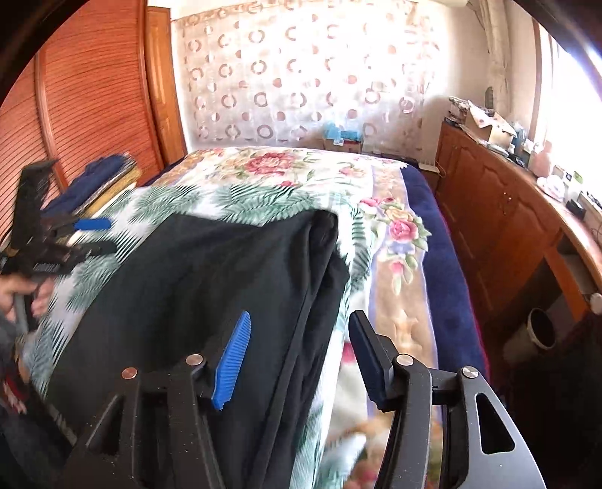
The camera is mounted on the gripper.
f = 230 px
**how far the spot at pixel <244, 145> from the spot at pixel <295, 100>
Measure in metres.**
0.63

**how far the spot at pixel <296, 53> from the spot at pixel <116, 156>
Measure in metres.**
1.72

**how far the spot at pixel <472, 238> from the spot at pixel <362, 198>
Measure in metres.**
0.88

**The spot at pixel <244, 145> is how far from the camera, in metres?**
1.97

